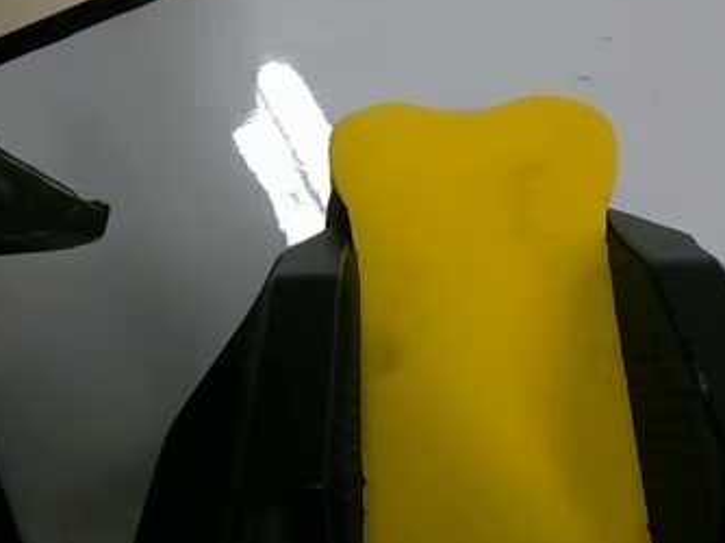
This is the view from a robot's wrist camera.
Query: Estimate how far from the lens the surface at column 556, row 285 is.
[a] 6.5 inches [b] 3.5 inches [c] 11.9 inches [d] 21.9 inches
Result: b
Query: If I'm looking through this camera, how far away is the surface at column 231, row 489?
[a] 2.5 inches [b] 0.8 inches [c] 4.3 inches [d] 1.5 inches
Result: a
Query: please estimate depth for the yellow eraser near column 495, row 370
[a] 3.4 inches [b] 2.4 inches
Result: a
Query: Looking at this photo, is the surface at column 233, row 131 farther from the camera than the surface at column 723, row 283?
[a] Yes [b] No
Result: a
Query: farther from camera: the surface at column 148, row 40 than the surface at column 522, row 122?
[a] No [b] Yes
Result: b
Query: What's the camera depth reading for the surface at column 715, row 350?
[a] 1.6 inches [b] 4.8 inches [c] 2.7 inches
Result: c
